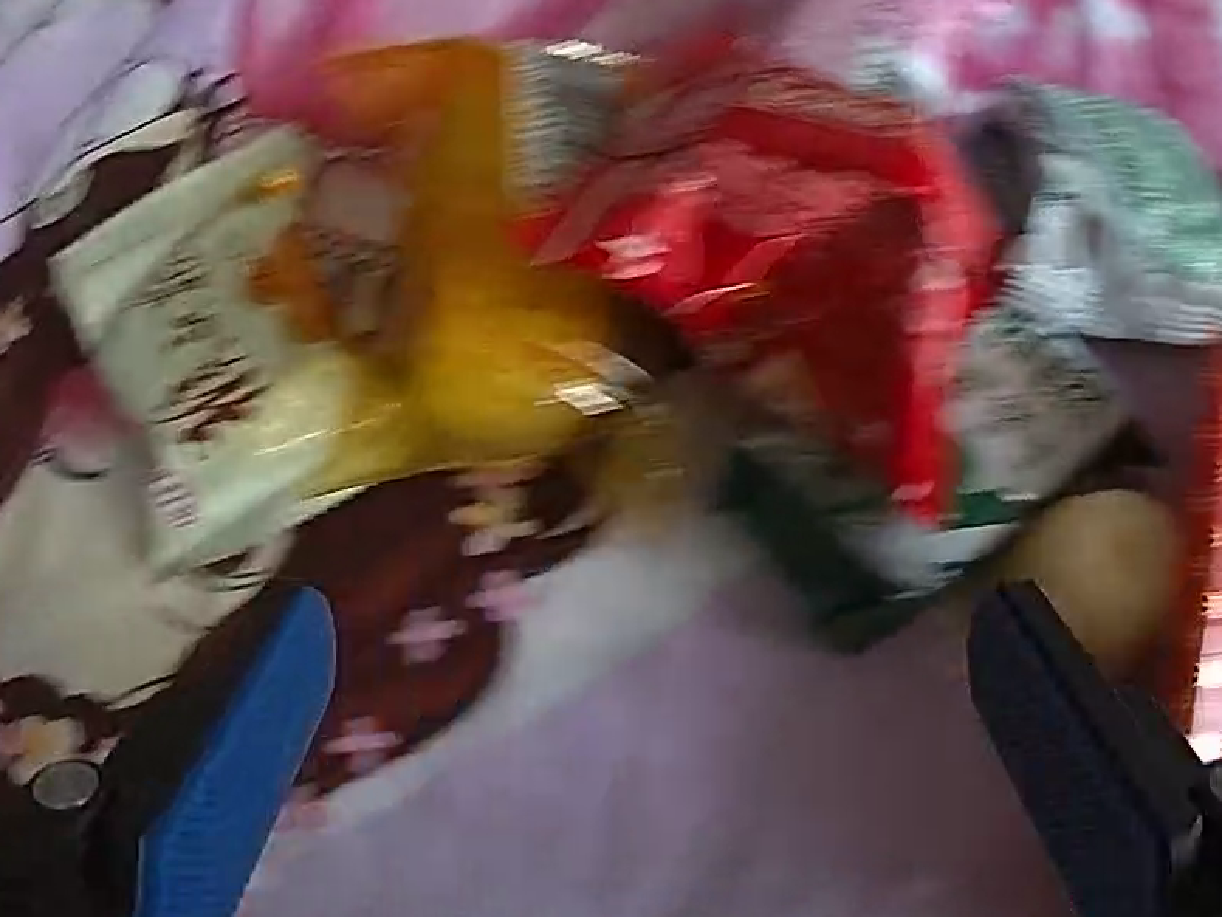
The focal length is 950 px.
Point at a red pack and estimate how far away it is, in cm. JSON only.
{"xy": [799, 222], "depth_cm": 14.1}
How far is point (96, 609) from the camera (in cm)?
16.7
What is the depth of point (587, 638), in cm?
16.9
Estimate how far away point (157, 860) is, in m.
0.06
